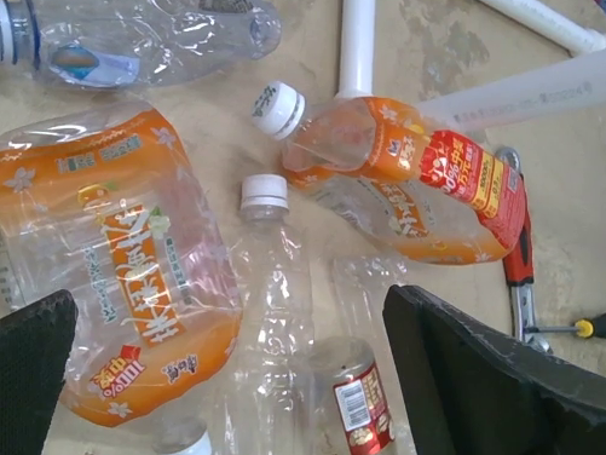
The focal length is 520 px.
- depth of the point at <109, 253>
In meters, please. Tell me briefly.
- The camera is 0.243 meters from the point at <109, 253>.
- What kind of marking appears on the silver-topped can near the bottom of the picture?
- The can bears a black-and-white barcode on its red label.
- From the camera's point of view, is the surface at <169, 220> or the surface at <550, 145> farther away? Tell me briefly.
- The surface at <550, 145>, by depth.
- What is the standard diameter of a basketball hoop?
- About 46 centimetres (18 inches).
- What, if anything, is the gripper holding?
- Nothing appears to be held.
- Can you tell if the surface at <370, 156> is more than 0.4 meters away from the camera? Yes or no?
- no
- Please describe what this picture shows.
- Two dark gripper fingers are seen above a tan surface scattered with clear plastic bottles, orange printed plastic packaging, a can, white tubes and some tools.
